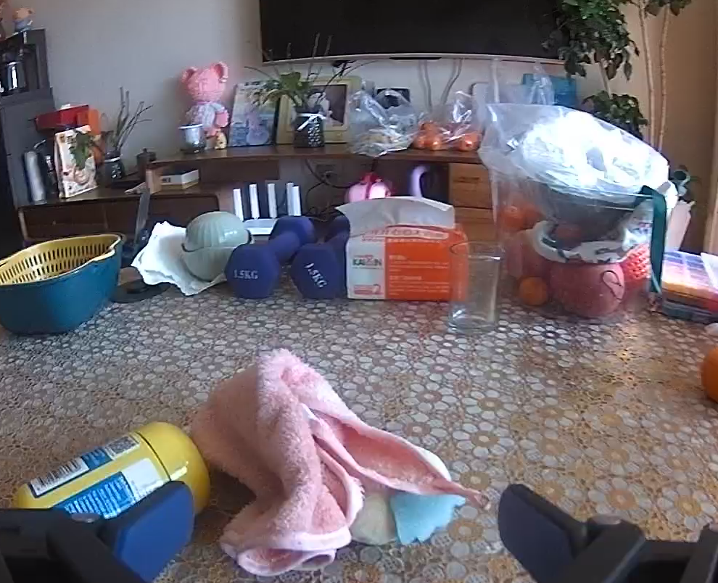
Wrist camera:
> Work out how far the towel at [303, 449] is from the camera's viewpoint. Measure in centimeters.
24
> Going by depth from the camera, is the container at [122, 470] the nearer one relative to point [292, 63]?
yes
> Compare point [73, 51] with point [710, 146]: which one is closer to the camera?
point [710, 146]
